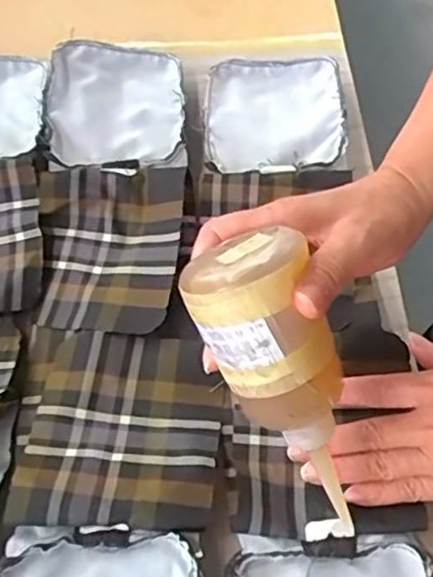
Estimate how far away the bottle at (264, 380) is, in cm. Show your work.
Edges: (235, 238), (319, 540)
Real size ≈ 16.3 cm
Size in pixels = √((319 - 235)² + (540 - 238)²) = 313 px
Focal length ≈ 650 px
Depth = focal length × real size / size in pixels = 650 × 16.3 / 313 = 33.8 cm
